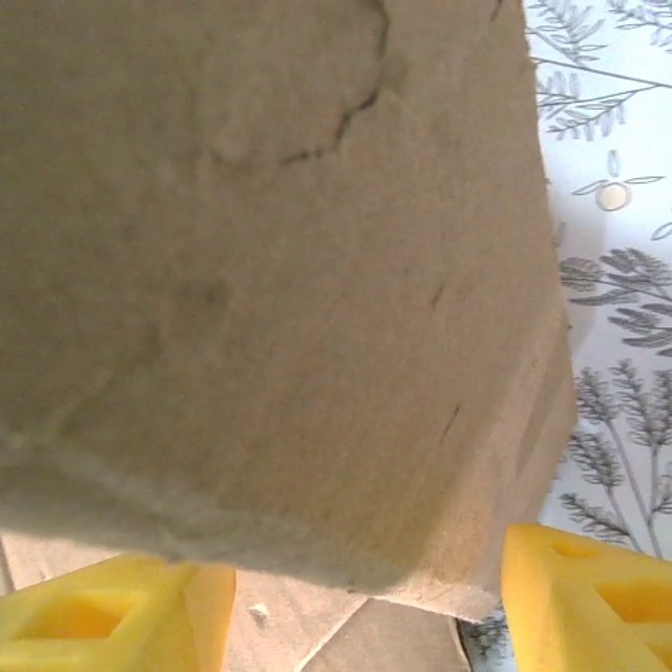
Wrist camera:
Quick one: gripper-relative move to the cardboard @ (296, 632), all three components?
Options: 20 mm to the left, 83 mm up, 48 mm forward | 20 mm to the left, 83 mm down, 48 mm forward | 20 mm to the right, 83 mm down, 48 mm forward | 20 mm to the right, 83 mm up, 48 mm forward

20 mm to the left, 83 mm down, 48 mm forward

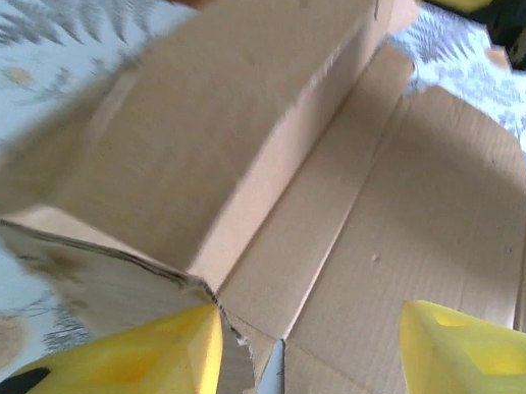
Quick one: gripper-relative move to the box @ (220, 171), all three components?
Options: 22 mm to the left, 31 mm down, 18 mm forward | 22 mm to the right, 31 mm down, 18 mm forward | 22 mm to the right, 31 mm up, 18 mm forward | 22 mm to the left, 31 mm up, 18 mm forward

22 mm to the left, 31 mm up, 18 mm forward

